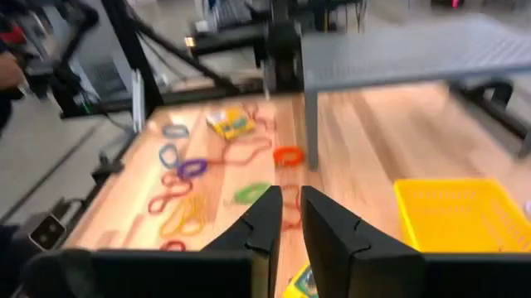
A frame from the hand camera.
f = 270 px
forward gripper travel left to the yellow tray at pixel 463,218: 17.6 cm.
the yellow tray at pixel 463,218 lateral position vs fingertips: Right by 22.6 cm.
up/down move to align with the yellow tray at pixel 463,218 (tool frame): Down by 13.3 cm.
